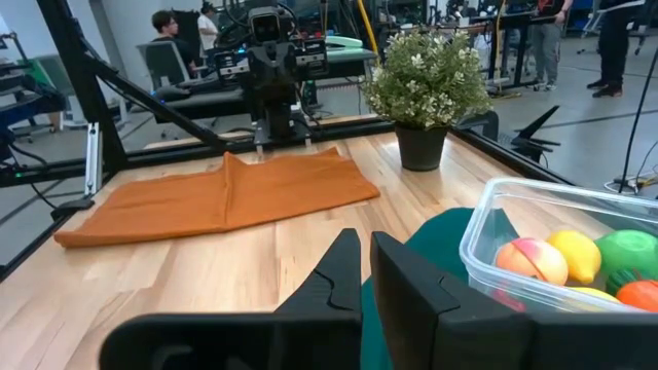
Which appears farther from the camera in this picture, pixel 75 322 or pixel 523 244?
pixel 75 322

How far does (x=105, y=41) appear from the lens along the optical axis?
414.2 cm

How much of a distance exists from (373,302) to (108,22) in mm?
5378

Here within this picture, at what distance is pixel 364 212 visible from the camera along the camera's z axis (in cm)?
47.0

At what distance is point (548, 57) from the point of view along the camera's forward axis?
341.7 cm

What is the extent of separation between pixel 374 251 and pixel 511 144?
1.162m

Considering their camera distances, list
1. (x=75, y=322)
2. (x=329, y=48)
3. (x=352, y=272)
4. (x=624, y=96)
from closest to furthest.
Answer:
(x=352, y=272) < (x=75, y=322) < (x=329, y=48) < (x=624, y=96)

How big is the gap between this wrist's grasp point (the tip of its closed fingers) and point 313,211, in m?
0.375

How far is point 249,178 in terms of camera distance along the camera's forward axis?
60.2 cm

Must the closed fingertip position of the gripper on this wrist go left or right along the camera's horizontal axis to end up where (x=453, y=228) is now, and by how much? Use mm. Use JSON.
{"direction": "right", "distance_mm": 138}

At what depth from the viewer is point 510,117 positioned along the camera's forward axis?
3011 millimetres

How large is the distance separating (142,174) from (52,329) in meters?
0.416

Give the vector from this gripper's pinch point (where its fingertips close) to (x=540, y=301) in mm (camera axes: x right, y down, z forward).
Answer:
(134, 58, 114)

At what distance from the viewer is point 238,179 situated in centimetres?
59.8

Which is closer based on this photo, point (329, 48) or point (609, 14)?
point (329, 48)

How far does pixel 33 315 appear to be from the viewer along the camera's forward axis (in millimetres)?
348

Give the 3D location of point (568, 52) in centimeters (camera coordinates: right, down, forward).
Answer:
(326.5, -182.9, 447.7)

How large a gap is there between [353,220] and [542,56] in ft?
13.054

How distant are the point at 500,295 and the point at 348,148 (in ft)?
1.626

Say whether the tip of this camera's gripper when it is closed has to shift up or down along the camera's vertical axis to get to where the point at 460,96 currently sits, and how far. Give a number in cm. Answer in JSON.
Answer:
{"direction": "up", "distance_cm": 14.7}

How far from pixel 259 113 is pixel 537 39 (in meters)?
3.593

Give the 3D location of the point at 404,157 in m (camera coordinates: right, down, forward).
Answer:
(0.133, -0.052, 0.573)

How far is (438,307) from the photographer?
60 mm

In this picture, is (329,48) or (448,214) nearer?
(448,214)

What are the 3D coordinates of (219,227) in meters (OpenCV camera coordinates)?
(-0.145, 0.054, 0.454)

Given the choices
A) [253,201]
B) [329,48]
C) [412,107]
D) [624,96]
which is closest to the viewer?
[412,107]

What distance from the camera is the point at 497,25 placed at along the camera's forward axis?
10.924 feet
